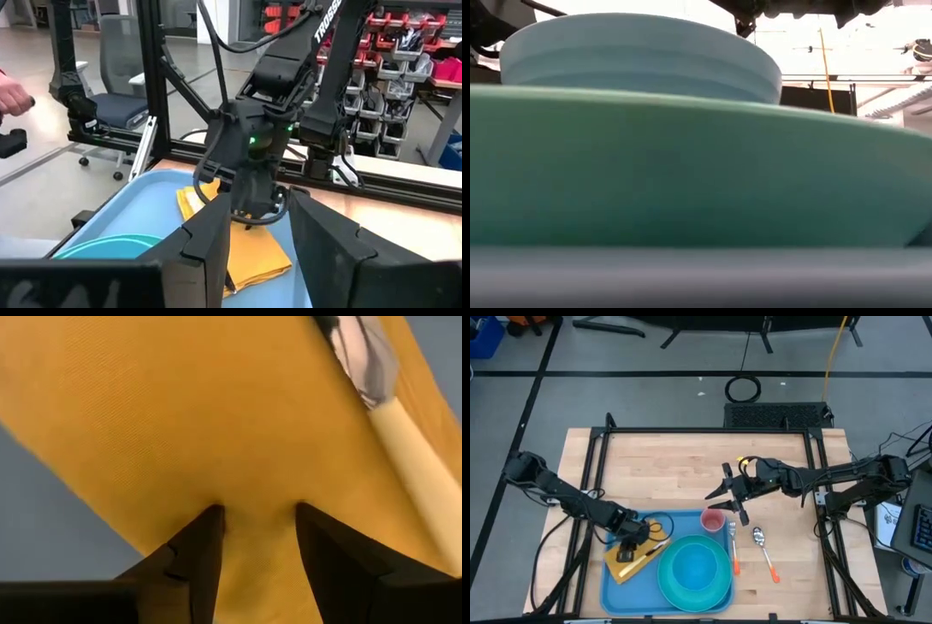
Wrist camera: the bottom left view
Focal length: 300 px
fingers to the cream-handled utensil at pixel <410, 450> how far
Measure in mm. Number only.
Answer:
57
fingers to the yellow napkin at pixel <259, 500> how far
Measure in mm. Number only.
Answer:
7
